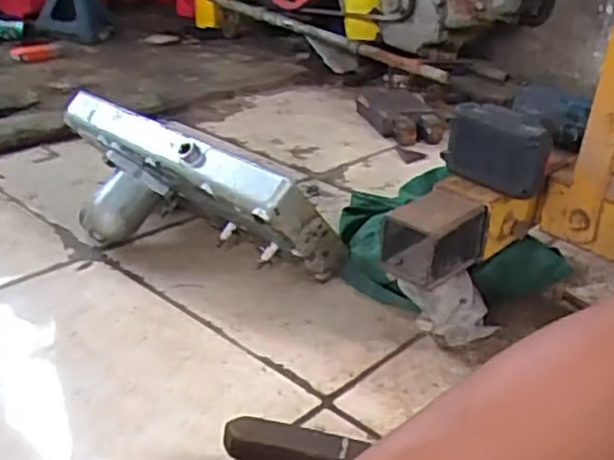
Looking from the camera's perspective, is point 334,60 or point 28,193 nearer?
point 28,193

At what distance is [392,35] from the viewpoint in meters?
1.55

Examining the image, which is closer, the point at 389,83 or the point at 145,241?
the point at 145,241

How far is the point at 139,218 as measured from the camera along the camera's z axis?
0.89 metres

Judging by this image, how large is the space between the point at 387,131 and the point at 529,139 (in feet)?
2.24

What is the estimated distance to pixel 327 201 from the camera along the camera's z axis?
1.09m

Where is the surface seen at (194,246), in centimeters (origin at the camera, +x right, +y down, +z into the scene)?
(-14.8, 2.2, 94.1)

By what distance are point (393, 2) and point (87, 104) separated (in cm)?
85.5

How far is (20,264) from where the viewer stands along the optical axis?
0.90 meters

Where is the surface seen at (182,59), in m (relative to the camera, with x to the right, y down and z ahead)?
(-0.314, -0.431, 1.795)

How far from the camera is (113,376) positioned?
703 millimetres

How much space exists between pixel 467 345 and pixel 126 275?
41.4 centimetres

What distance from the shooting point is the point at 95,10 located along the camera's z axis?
177.7 centimetres

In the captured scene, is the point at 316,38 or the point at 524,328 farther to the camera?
the point at 316,38

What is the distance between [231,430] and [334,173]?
0.70 metres

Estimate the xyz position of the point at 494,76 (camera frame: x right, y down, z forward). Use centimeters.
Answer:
(45.6, -37.4, 167.4)

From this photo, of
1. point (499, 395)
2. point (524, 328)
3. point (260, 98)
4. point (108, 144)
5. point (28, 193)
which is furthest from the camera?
point (260, 98)

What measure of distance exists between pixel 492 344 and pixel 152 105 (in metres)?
0.91

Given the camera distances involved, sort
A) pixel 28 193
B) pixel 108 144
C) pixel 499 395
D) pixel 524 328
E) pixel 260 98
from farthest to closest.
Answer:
1. pixel 260 98
2. pixel 28 193
3. pixel 108 144
4. pixel 524 328
5. pixel 499 395

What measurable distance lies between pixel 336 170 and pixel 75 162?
0.42 metres

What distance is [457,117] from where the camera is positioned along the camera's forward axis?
0.73m

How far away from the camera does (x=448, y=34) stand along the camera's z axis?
1531 mm

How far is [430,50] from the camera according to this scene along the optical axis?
61.78 inches
